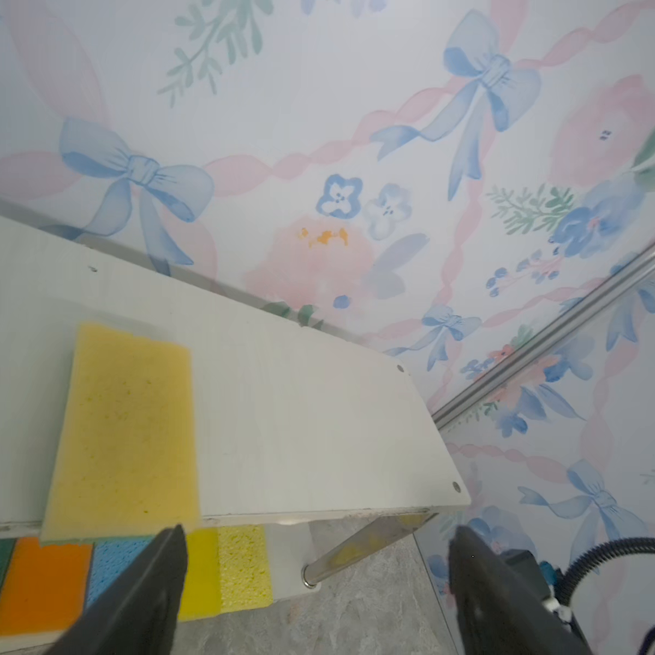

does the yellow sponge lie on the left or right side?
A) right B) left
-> B) left
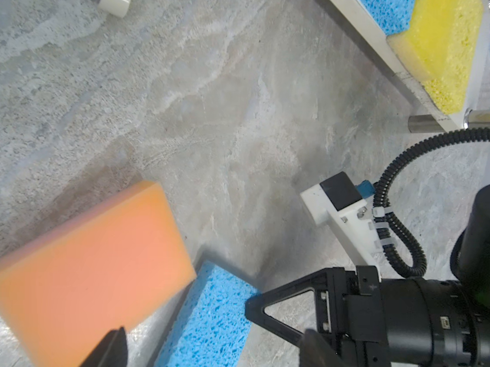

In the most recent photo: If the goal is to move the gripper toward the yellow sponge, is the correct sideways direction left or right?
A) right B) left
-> A) right
